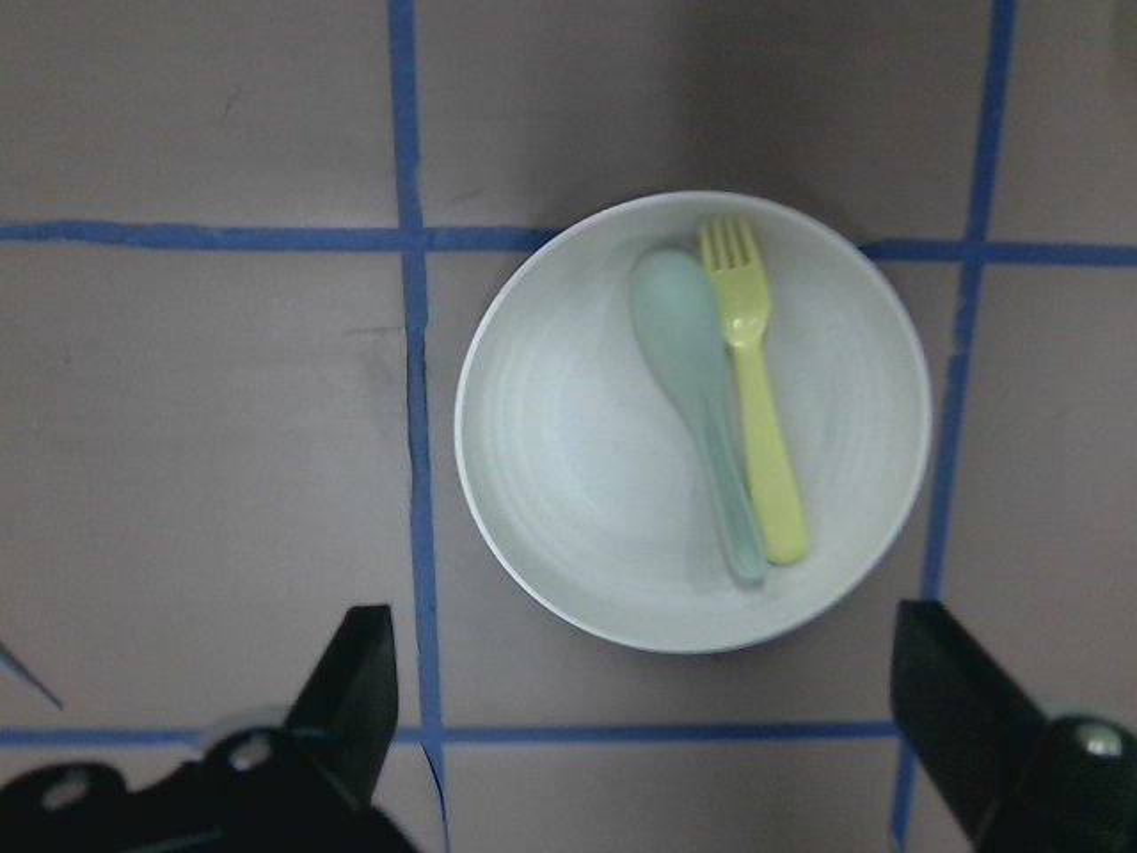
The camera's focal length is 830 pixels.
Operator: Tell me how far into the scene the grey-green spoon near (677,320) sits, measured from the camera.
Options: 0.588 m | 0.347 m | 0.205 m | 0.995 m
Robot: 0.347 m
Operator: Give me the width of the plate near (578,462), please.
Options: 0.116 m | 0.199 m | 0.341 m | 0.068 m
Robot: 0.199 m
